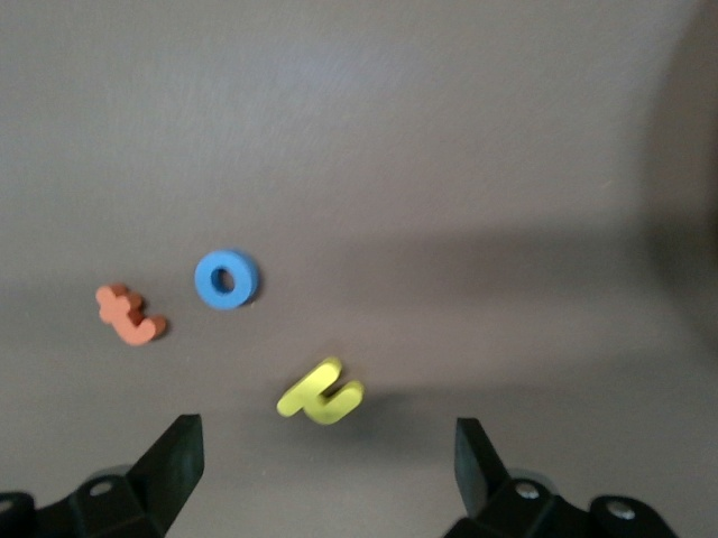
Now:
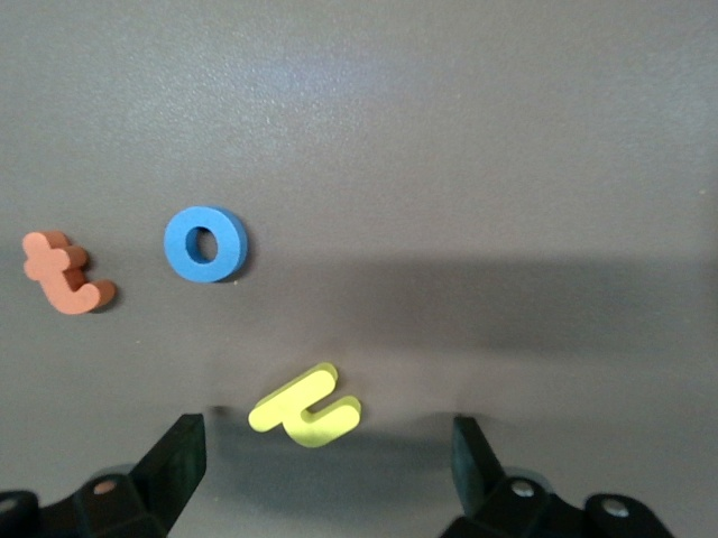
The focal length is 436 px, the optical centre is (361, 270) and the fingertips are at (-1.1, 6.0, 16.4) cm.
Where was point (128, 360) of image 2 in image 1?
[183, 374]
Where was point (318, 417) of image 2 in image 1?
[330, 400]
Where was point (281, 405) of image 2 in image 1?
[300, 394]
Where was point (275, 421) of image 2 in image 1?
[297, 407]
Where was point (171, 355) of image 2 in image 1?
[213, 366]
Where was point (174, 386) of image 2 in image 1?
[219, 389]
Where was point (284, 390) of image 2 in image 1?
[300, 383]
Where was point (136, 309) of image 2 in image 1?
[183, 335]
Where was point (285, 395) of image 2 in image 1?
[302, 386]
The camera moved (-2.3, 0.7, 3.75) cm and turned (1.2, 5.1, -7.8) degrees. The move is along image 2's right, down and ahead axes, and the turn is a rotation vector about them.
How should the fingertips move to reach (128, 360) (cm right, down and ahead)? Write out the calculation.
In image 1: (183, 374)
Lens distortion: small
With the camera's turn undone = (183, 374) rotated by (-1.2, -5.1, 7.8) degrees = (121, 359)
Disparity in x = 121 - 128 = -7 px, too small to triangulate
Depth ≈ 15.4 cm
Right of the camera = (x - centre x) × depth / focal length = (128 - 361) × 15.4 / 436 = -8.2 cm
Down from the camera = (y - centre y) × depth / focal length = (360 - 270) × 15.4 / 436 = 3.2 cm
From the fingertips = (right, down, depth) - fingertips = (-8.2, 3.2, 15.4) - (-1.1, 6.0, 16.4) = (-7.1, -2.8, -1.0) cm
Between the fingers? no
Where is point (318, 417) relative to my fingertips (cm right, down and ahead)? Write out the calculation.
In image 1: (330, 400)
Lens distortion: small
With the camera's turn undone = (330, 400) rotated by (-1.2, -5.1, 7.8) degrees = (272, 403)
Disparity in x = 272 - 318 = -46 px
Pixels from centre = 272 - 361 = -89 px
Depth = (focal length × move right - pixels from centre × move ahead) / disparity = (436 × (-2.3) - (-89) × 3.75) / (-46) = (-1002.8 - (-333.75)) / (-46) = -669.05 / (-46) = 14.5 cm
Right of the camera = (x - centre x) × depth / focal length = (318 - 361) × 14.5 / 436 = -1.4 cm
Down from the camera = (y - centre y) × depth / focal length = (417 - 270) × 14.5 / 436 = 4.9 cm
From the fingertips = (right, down, depth) - fingertips = (-1.4, 4.9, 14.5) - (-1.1, 6.0, 16.4) = (-0.3, -1.1, -1.9) cm
Between the fingers? maybe
